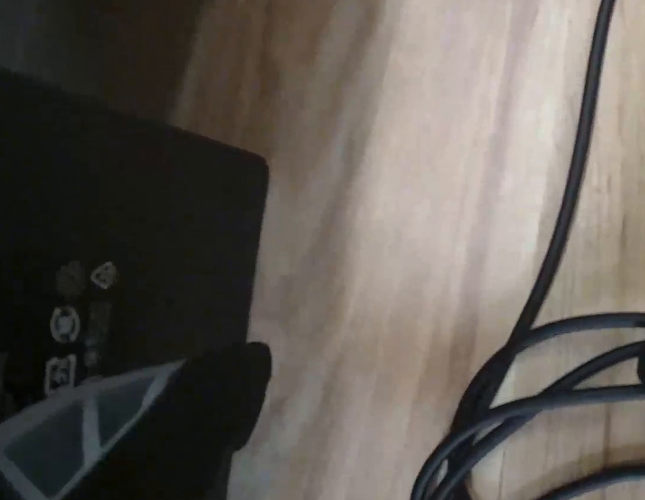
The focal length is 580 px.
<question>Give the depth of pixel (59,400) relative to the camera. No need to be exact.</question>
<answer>Estimated at 9 cm.</answer>
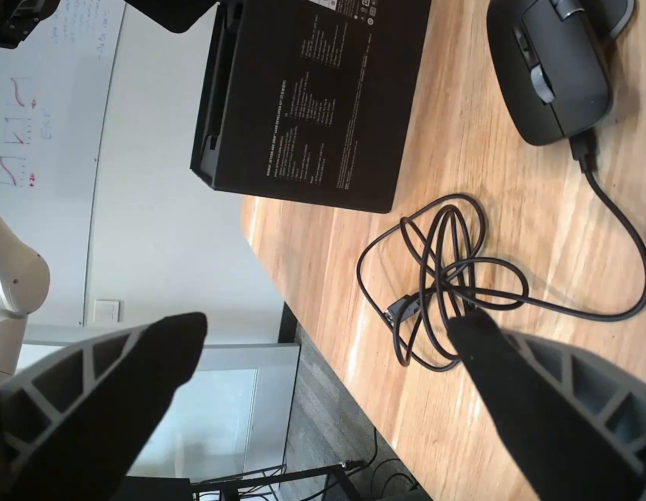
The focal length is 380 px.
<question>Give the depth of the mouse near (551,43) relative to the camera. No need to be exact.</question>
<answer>Estimated at 16 cm.</answer>
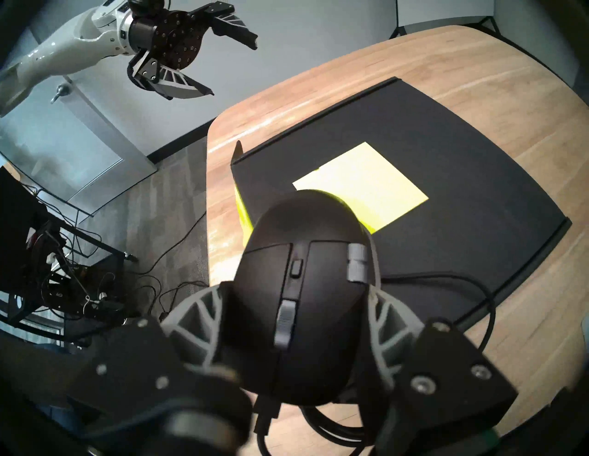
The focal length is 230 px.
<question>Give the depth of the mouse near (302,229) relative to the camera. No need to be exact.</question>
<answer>Estimated at 10 cm.</answer>
